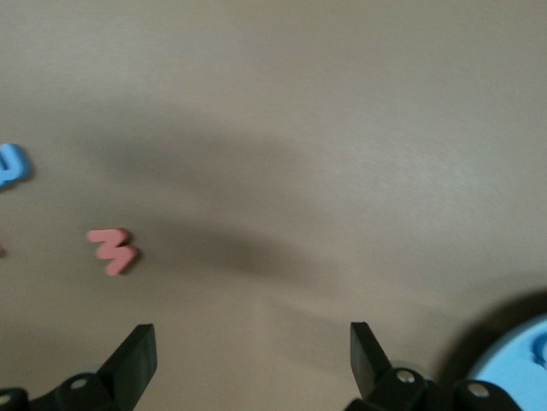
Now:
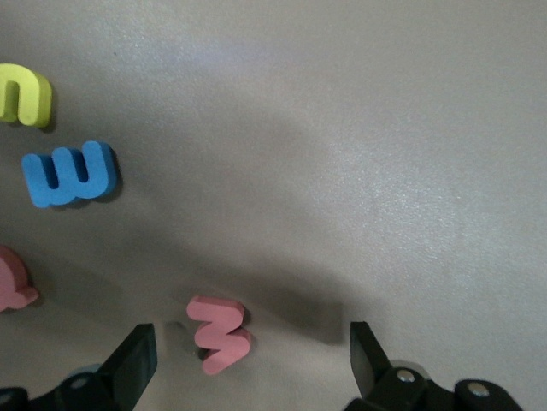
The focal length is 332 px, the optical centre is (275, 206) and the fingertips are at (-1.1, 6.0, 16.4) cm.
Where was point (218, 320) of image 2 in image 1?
[108, 240]
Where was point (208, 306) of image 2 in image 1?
[101, 232]
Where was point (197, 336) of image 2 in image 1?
[97, 252]
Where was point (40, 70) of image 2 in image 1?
out of view
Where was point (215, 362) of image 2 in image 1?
[114, 267]
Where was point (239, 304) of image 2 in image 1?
[122, 229]
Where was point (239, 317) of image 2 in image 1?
[122, 236]
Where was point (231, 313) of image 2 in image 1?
[115, 234]
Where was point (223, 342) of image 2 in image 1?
[115, 253]
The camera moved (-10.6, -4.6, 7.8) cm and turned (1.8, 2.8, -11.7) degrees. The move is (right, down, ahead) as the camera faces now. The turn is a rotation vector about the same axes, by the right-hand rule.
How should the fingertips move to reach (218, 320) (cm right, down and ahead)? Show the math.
Same point in image 1: (108, 240)
Lens distortion: small
Without the rotation = (108, 240) rotated by (-1.8, -2.8, 11.7) degrees = (82, 214)
Disparity in x = 82 - 218 = -136 px
Pixels from centre = 82 - 275 = -193 px
Depth = (focal length * move right - pixels from centre * move ahead) / disparity = (332 * (-10.6) - (-193) * 7.8) / (-136) = (-3519.2 - (-1505.4)) / (-136) = -2013.8 / (-136) = 14.8 cm
Right of the camera = (x - centre x) * depth / focal length = (218 - 275) * 14.8 / 332 = -2.5 cm
Down from the camera = (y - centre y) * depth / focal length = (320 - 206) * 14.8 / 332 = 5.1 cm
From the fingertips = (right, down, depth) - fingertips = (-2.5, 5.1, 14.8) - (-1.1, 6.0, 16.4) = (-1.4, -0.9, -1.6) cm
Between the fingers? maybe
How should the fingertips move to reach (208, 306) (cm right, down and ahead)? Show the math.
Same point in image 1: (101, 232)
Lens distortion: small
Without the rotation = (101, 232) rotated by (-1.8, -2.8, 11.7) degrees = (77, 205)
Disparity in x = 77 - 208 = -131 px
Pixels from centre = 77 - 275 = -198 px
Depth = (focal length * move right - pixels from centre * move ahead) / disparity = (332 * (-10.6) - (-198) * 7.8) / (-131) = (-3519.2 - (-1544.4)) / (-131) = -1974.8 / (-131) = 15.1 cm
Right of the camera = (x - centre x) * depth / focal length = (208 - 275) * 15.1 / 332 = -3.0 cm
Down from the camera = (y - centre y) * depth / focal length = (306 - 206) * 15.1 / 332 = 4.5 cm
From the fingertips = (right, down, depth) - fingertips = (-3.0, 4.5, 15.1) - (-1.1, 6.0, 16.4) = (-1.9, -1.5, -1.3) cm
Between the fingers? maybe
